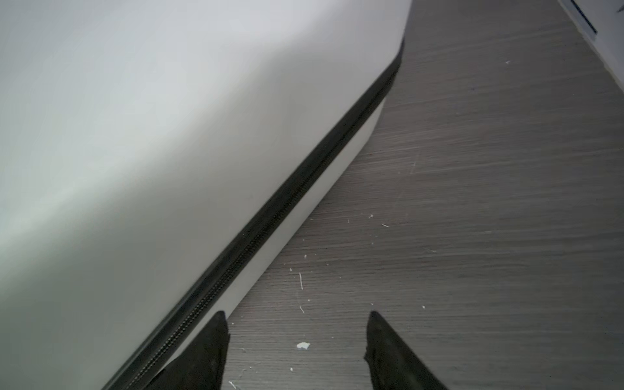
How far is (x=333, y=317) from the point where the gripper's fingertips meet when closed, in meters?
0.14

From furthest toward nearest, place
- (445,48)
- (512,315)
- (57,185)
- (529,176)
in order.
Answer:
(445,48), (529,176), (512,315), (57,185)

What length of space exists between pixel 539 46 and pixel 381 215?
0.31 meters

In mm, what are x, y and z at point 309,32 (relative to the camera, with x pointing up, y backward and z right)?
(59, -85, 4)

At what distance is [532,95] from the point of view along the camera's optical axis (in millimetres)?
268

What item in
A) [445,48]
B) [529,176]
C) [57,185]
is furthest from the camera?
[445,48]

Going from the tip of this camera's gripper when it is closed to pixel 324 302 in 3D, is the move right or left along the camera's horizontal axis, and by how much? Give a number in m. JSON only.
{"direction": "right", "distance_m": 0.027}

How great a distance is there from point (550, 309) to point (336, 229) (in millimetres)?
195

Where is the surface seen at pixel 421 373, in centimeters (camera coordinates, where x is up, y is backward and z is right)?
(-4.6, -6.0, 3.4)

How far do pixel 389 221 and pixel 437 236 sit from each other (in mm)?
48

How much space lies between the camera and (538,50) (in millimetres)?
290

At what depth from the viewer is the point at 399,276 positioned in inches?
8.70

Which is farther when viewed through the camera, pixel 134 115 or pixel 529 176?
pixel 529 176

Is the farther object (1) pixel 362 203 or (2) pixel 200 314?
(1) pixel 362 203

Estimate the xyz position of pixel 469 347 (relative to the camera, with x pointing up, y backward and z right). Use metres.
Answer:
(-0.124, -0.191, 0.149)

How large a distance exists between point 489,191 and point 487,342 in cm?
13.7

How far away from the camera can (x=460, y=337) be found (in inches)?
7.66

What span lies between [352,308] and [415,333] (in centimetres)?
5.8

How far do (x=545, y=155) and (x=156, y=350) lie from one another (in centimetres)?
38.7

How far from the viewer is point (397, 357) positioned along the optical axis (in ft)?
0.22

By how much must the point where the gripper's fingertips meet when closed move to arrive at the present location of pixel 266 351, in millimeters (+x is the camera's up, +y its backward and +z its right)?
(-95, -125, -33)

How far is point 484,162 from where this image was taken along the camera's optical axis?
24.7 cm

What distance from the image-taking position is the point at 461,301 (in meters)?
0.20

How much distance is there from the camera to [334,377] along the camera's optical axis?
0.20m

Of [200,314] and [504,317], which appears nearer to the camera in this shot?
[200,314]

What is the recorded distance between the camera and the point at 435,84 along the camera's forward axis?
0.978ft

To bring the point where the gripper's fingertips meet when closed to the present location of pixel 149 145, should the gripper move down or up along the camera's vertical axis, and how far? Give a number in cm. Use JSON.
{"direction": "up", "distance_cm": 6.5}
